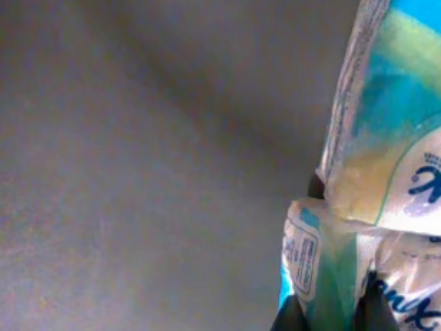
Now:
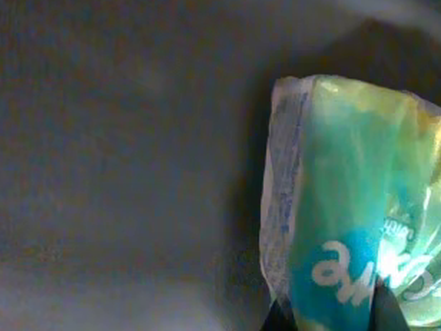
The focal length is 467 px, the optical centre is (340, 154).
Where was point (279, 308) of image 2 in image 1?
on the gripper
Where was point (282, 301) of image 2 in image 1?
on the gripper
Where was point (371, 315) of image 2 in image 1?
on the gripper
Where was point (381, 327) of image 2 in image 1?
on the gripper
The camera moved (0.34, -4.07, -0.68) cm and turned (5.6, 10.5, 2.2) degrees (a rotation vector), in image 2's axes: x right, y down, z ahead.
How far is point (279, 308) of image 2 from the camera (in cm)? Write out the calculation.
In image 1: it moves with the camera, so can't triangulate
Depth ≈ 8.4 cm
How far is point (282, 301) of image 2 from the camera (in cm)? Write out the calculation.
In image 1: it moves with the camera, so can't triangulate
Depth ≈ 8.4 cm
